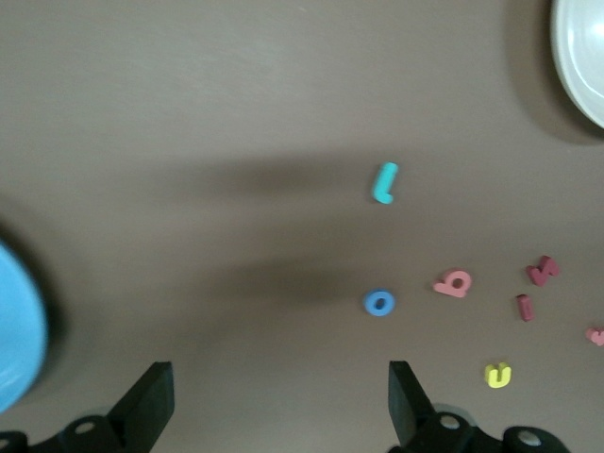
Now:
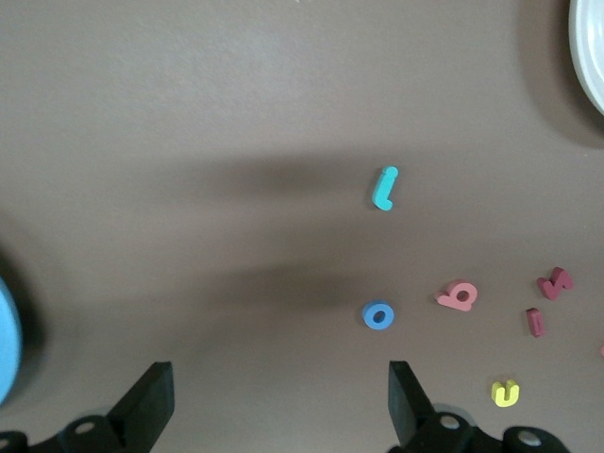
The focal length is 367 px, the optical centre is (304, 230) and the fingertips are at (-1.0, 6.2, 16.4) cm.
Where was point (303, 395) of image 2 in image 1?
[309, 380]
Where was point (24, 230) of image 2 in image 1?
[47, 225]
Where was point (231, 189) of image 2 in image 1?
[240, 186]
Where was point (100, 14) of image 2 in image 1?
[118, 22]
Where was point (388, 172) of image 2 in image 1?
[387, 168]
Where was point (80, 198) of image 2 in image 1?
[99, 195]
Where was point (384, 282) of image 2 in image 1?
[384, 271]
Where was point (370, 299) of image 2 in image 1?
[371, 287]
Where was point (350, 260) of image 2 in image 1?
[352, 250]
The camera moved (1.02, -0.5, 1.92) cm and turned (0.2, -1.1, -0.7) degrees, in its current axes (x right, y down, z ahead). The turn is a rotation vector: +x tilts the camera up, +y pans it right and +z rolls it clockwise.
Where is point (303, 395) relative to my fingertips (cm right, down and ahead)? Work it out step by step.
Match in image 1: (309, 380)
Lens distortion: small, but there's too little parallax to triangulate reliably
Depth by eye ≈ 32.8 cm
Right of the camera ≈ -0.1 cm
Down from the camera ≈ 14.9 cm
Offset = (right, down, depth) - fingertips = (-0.1, 14.9, 32.8) - (-1.0, 6.2, 16.4) = (0.9, 8.7, 16.4) cm
Between the fingers? no
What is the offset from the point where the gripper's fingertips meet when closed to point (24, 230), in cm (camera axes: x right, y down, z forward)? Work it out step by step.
Match in image 1: (47, 225)
Lens distortion: small
With the camera's turn undone = (47, 225) rotated by (-0.2, 1.1, 0.7) degrees = (57, 223)
Shift in x = 57 - 24 = 33 px
Pixels from centre = 57 - 304 = -247 px
Depth = (focal length × move right - pixels from centre × move ahead) / shift = (367 × 1.02 - (-247) × 1.92) / 33 = (374.34 - (-474.24)) / 33 = 848.58 / 33 = 25.7 cm
Right of the camera ≈ -19.9 cm
Down from the camera ≈ 0.0 cm
Offset = (right, down, depth) - fingertips = (-19.9, 0.0, 25.7) - (-1.0, 6.2, 16.4) = (-18.9, -6.2, 9.3) cm
Between the fingers? no
